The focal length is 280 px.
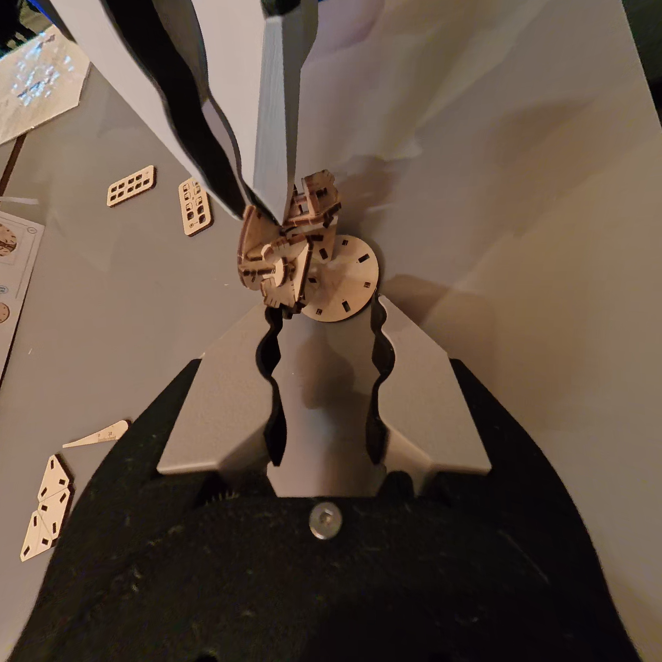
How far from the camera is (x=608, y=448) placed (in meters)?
0.11

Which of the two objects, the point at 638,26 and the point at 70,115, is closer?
the point at 638,26

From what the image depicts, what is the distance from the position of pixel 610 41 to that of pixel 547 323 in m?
0.16

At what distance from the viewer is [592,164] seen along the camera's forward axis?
0.14m

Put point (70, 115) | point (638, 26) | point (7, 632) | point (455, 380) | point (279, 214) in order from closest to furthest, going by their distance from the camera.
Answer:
point (455, 380)
point (279, 214)
point (7, 632)
point (638, 26)
point (70, 115)

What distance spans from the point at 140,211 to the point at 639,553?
35.9 cm

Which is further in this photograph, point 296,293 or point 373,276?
point 373,276

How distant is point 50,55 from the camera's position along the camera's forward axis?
0.39 meters

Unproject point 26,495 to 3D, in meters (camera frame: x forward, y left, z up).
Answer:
(0.199, 0.218, -0.118)

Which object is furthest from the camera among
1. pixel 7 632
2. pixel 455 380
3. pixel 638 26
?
pixel 638 26

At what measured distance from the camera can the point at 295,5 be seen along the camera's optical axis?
0.215ft

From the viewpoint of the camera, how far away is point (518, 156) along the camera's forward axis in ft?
0.49

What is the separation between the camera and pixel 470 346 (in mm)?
134

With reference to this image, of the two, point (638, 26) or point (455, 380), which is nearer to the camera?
point (455, 380)

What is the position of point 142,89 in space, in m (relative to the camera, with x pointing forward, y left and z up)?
(0.084, 0.057, 0.073)

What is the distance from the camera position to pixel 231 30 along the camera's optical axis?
65mm

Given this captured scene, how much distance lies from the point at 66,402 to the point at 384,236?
260 mm

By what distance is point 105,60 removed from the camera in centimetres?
8.1

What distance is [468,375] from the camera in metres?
0.09

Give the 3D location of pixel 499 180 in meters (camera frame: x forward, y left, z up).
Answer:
(0.150, -0.090, 0.081)

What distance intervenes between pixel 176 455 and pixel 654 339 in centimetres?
17.6

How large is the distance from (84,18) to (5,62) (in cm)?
68.1

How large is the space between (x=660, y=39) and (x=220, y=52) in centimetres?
31.4
